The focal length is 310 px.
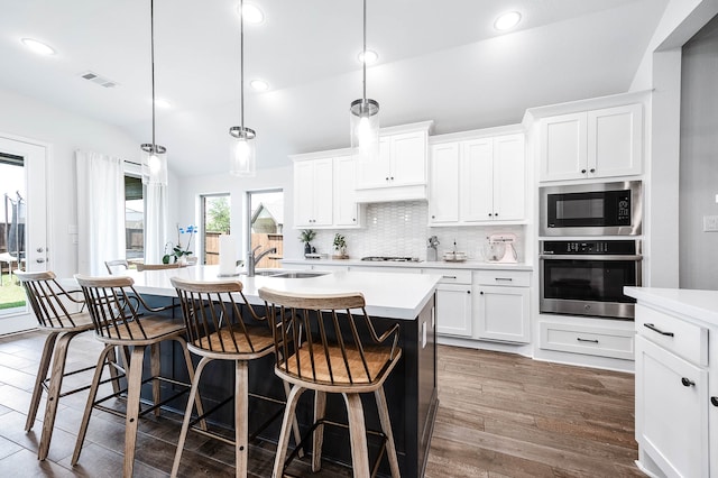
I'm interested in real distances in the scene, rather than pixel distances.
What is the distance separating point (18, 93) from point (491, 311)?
233 inches

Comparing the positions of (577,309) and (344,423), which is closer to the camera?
(344,423)

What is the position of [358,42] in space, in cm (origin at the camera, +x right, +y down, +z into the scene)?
(0, -175, 273)

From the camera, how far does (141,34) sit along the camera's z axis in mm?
2688

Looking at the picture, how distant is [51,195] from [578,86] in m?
6.16

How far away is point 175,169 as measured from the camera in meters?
5.54

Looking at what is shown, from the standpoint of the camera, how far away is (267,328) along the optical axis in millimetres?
1648

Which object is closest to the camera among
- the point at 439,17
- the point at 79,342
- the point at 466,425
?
the point at 466,425

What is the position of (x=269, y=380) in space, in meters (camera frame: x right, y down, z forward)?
(-0.49, 0.78, 1.69)

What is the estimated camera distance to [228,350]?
4.41ft

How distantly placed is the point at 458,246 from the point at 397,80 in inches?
79.9

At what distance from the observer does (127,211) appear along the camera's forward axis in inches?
191

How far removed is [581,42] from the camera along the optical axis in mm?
2586

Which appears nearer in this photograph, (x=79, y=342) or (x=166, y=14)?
(x=166, y=14)

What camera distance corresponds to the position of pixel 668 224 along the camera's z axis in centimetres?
246

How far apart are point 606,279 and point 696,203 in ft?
2.76

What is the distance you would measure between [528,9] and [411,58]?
100cm

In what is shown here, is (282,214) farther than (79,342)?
Yes

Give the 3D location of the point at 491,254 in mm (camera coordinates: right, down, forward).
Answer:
(1561, 178, 3619)

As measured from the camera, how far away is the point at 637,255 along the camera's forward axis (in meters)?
2.60

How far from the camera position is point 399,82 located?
322 cm

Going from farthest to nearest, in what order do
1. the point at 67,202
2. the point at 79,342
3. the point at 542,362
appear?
the point at 67,202 → the point at 79,342 → the point at 542,362

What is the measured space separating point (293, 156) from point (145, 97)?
74.4 inches
